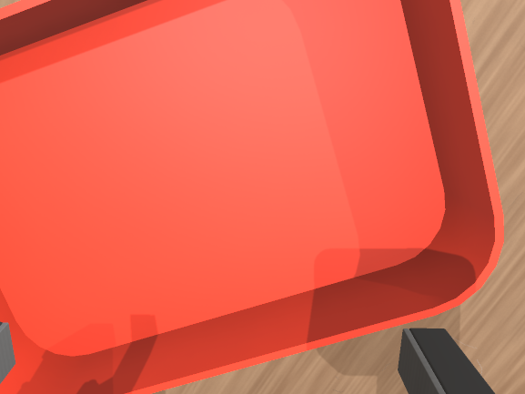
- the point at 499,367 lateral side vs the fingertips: right
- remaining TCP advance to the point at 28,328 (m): 0.134
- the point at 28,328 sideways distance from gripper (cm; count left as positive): 11.9
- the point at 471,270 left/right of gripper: right
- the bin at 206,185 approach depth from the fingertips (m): 0.141
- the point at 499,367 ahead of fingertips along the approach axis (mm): 136
